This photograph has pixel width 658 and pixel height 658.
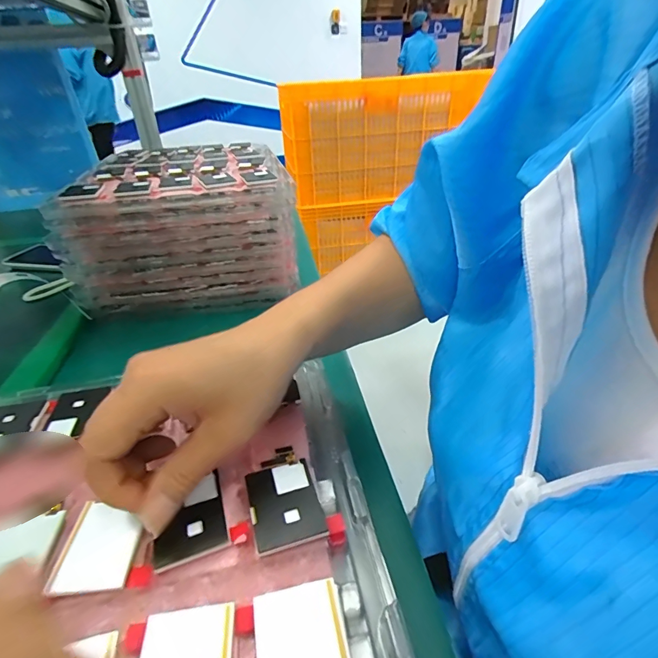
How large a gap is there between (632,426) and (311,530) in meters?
0.144

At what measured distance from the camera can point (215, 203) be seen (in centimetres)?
43.8

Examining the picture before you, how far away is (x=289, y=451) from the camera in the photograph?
0.793 feet

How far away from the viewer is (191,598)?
181 millimetres

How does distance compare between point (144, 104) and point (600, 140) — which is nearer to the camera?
point (600, 140)

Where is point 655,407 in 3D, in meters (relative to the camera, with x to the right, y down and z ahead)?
(0.118, 0.028, 0.147)

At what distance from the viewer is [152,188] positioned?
431 mm

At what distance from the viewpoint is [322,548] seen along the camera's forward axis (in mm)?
197

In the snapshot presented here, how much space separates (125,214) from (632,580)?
471 mm

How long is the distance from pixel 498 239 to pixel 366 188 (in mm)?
1305

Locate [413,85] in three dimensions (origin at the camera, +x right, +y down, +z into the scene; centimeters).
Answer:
(26.9, -77.9, 129.4)

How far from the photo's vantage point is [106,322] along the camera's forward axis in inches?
18.65

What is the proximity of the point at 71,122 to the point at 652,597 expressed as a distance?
3.984 feet

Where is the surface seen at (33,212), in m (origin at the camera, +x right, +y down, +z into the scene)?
(-0.693, -0.272, 0.951)

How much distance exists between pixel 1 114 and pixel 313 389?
101.8cm

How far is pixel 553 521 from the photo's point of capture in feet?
0.501

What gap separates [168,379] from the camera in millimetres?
194

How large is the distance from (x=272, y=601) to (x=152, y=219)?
15.18 inches

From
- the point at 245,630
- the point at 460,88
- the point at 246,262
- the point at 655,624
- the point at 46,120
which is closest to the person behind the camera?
the point at 655,624

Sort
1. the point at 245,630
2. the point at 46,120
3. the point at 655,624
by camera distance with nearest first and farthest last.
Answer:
the point at 655,624 < the point at 245,630 < the point at 46,120

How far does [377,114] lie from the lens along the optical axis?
1.300 meters

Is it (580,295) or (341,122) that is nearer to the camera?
(580,295)

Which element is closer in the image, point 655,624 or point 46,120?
point 655,624
